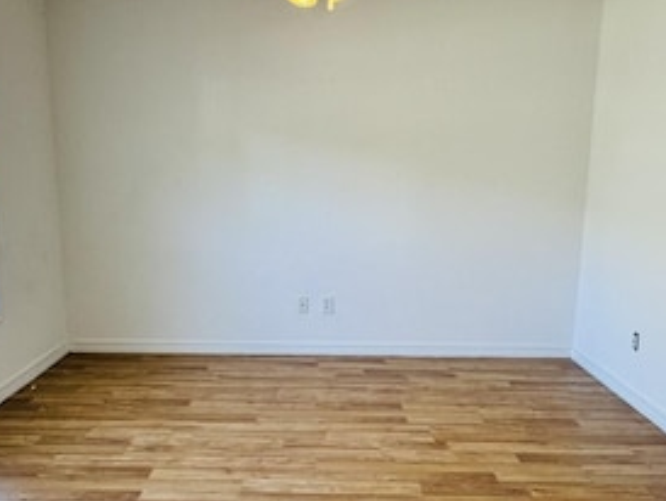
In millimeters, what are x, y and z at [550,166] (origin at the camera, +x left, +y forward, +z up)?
(-1477, 4300, 551)

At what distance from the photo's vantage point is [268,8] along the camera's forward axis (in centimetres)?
417

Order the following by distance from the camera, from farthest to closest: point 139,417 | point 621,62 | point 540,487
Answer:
point 621,62, point 139,417, point 540,487

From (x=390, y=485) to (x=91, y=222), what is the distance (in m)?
2.87

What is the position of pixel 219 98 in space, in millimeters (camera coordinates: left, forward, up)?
(775, 4255, 1012)

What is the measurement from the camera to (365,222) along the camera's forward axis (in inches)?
172

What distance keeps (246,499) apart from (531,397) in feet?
6.49

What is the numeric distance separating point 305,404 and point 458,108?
2.23 meters

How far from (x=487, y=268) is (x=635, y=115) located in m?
1.34

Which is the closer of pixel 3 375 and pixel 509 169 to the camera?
pixel 3 375

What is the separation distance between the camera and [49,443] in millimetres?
2962

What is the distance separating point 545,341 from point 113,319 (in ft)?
10.3

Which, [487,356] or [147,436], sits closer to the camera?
[147,436]

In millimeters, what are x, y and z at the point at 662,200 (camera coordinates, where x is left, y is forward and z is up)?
(-1763, 3388, 251)

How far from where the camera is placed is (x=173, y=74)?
4.23 m

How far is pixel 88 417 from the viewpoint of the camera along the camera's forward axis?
3.30 m

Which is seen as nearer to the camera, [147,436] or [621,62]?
[147,436]

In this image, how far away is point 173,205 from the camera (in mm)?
4347

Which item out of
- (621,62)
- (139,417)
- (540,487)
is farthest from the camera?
(621,62)

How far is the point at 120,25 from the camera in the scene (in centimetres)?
416

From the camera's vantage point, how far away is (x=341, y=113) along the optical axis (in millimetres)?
4273

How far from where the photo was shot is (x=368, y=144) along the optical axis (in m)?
4.30

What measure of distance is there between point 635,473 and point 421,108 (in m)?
2.58
